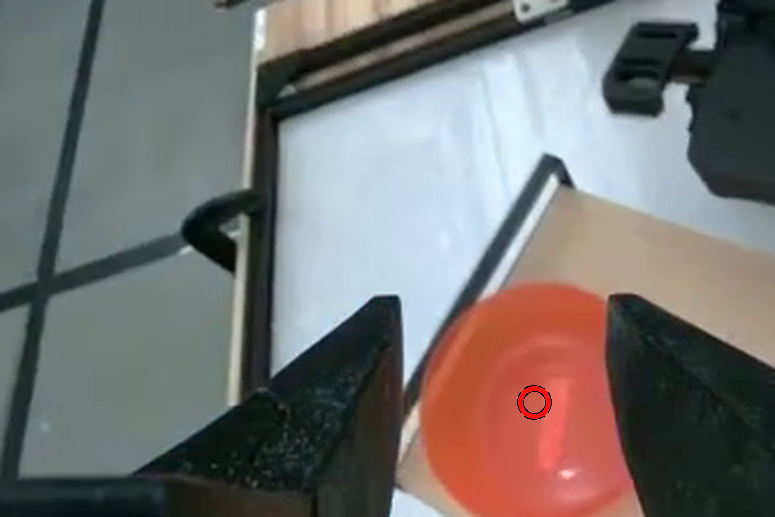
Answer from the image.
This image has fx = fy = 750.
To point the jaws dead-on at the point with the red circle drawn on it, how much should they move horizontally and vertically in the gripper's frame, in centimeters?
3.8 right / 16.8 down
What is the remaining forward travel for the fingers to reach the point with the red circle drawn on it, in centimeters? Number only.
22.3
